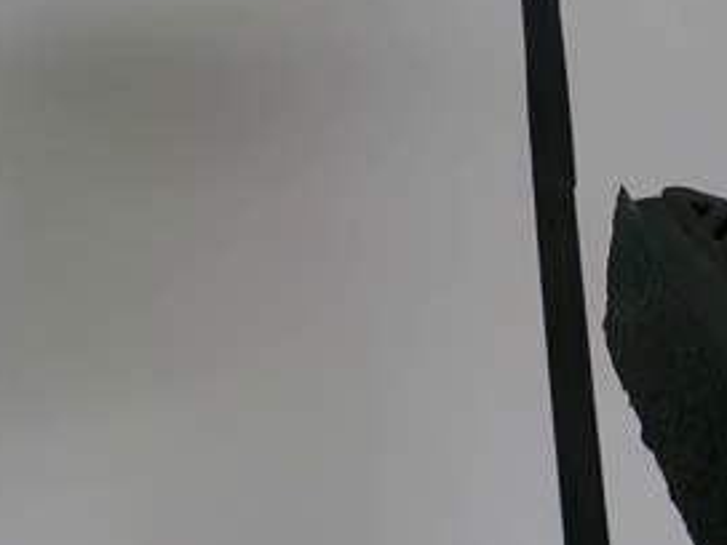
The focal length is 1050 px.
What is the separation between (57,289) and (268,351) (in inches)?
3.70

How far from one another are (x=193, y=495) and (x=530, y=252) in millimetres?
173

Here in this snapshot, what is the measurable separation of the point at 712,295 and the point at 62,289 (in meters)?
0.38

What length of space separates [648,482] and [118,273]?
0.23 metres

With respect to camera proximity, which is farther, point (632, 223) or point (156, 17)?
point (156, 17)

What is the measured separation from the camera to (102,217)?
0.46m

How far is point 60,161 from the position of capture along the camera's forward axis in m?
0.46

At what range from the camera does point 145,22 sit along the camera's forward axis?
1.599 feet

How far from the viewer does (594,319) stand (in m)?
0.45

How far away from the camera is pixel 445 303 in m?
0.45

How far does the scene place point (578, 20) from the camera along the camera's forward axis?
49.9 centimetres

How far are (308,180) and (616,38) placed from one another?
0.538 ft

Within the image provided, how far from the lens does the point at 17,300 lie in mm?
443

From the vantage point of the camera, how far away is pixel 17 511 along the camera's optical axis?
1.367ft

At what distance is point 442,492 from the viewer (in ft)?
1.40

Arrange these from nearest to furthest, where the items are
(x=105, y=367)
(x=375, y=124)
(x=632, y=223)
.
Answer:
(x=632, y=223) → (x=105, y=367) → (x=375, y=124)

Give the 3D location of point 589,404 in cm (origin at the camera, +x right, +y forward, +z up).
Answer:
(9.2, 44.1, -5.3)

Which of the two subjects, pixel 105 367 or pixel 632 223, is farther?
pixel 105 367

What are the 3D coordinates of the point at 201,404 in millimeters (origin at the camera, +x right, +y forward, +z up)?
(-66, 433, -53)

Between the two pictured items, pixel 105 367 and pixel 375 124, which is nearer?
pixel 105 367

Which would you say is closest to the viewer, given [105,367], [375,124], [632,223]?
[632,223]

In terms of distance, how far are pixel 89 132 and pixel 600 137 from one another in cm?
23.2

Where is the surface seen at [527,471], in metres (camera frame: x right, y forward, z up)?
(0.065, 0.432, -0.078)
